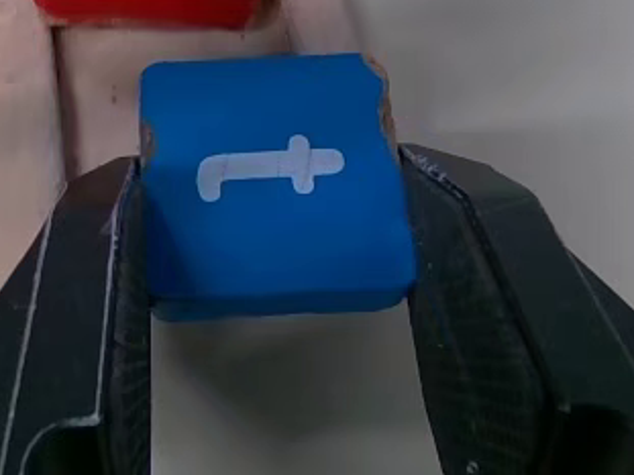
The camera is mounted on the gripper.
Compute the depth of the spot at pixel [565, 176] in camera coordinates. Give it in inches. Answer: around 4.6 in
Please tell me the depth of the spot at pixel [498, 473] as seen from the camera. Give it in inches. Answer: around 2.8 in
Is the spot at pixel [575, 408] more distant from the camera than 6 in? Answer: nope
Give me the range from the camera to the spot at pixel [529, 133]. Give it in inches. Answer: around 4.7 in
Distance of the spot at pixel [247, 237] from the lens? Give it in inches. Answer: around 3.5 in
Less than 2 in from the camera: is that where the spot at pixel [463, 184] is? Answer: nope
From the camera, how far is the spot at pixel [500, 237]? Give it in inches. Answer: around 3.0 in
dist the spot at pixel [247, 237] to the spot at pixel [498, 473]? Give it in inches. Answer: around 1.4 in
